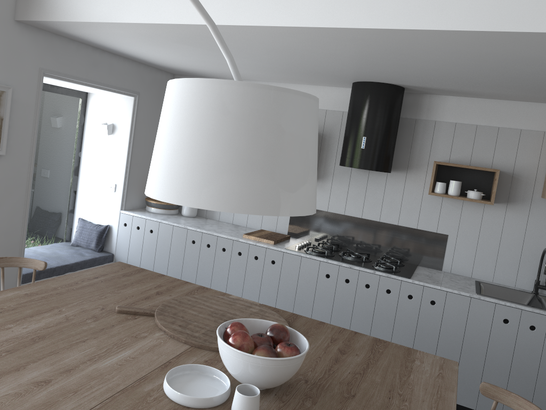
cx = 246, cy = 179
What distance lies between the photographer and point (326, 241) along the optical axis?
4216 millimetres

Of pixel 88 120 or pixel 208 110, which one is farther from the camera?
pixel 88 120

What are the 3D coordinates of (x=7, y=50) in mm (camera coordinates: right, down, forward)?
(-1609, -869, 3172)

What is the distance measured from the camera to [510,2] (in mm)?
1930

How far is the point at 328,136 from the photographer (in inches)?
165

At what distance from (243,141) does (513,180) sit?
10.7 feet

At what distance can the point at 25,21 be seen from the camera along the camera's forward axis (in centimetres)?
316

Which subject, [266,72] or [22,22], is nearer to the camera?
[22,22]

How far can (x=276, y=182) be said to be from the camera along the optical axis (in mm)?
1055

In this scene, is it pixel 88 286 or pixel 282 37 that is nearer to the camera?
pixel 88 286

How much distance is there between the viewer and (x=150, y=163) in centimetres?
479

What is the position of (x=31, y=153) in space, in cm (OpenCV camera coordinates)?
(-158, -19, 347)

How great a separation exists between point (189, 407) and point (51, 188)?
354cm

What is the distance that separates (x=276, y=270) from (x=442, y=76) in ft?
6.21

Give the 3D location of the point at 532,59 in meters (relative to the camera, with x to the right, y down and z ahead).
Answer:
(1.41, -0.59, 2.32)

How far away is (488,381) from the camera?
10.4 feet

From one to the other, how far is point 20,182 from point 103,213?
4.02 ft

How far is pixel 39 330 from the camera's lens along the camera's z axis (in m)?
1.77

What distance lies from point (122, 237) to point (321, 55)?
2624 millimetres

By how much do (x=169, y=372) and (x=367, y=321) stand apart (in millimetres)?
2324

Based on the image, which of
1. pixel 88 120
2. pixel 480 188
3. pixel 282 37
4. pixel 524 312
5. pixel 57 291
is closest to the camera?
pixel 57 291

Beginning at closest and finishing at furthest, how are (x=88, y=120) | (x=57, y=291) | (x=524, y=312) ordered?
(x=57, y=291)
(x=524, y=312)
(x=88, y=120)

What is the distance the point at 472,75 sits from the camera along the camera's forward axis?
2.87 meters
